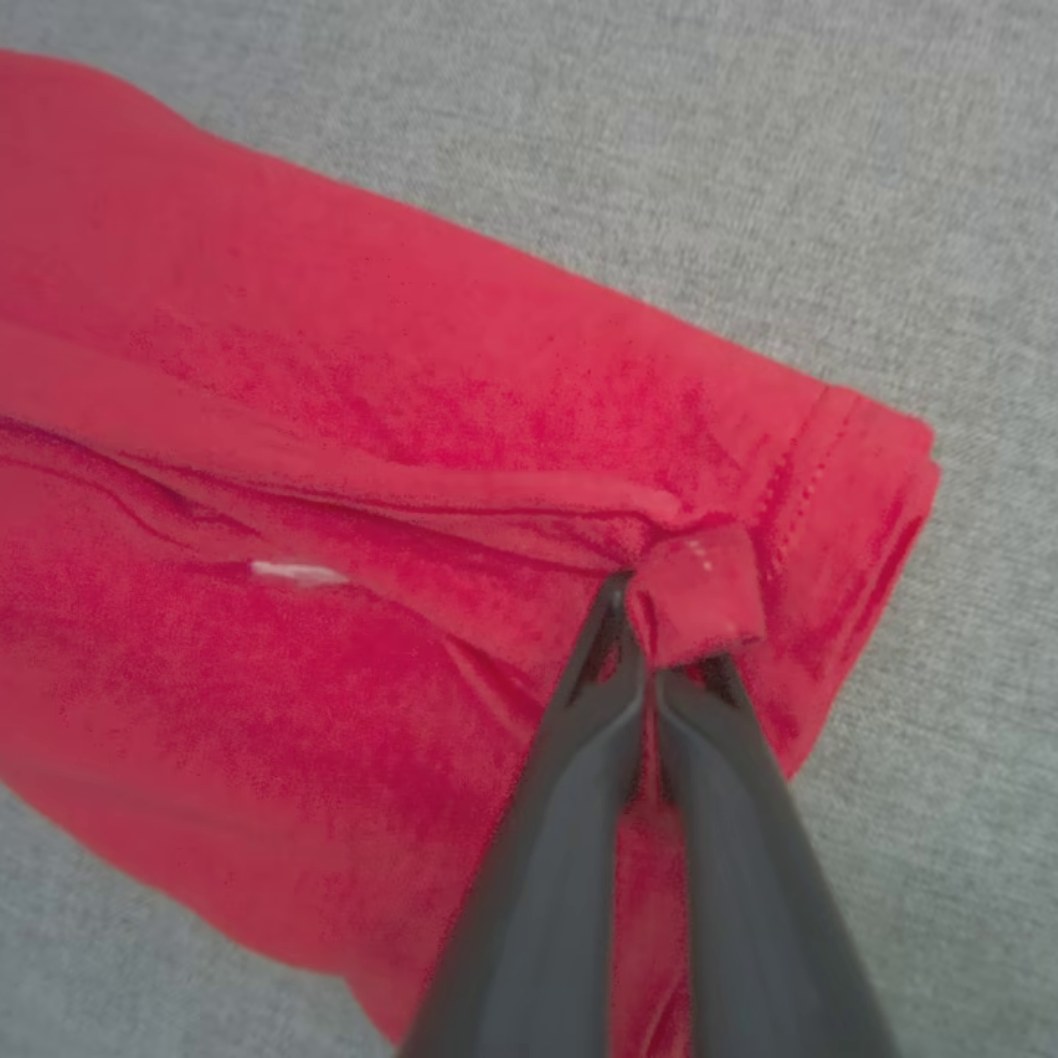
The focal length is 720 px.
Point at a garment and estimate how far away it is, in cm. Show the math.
Position in the image: (188, 460)
Endpoints: (65, 826), (337, 183)
Size in the image = sqrt((337 - 65)^2 + (826 - 183)^2) = 698 px
Physical size ≈ 12.7 cm
Distance = focal length * physical size / size in the image = 720 * 12.7 / 698 = 13.1 cm
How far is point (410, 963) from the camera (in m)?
0.12
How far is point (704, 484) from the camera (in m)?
0.11
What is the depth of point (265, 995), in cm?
12.4
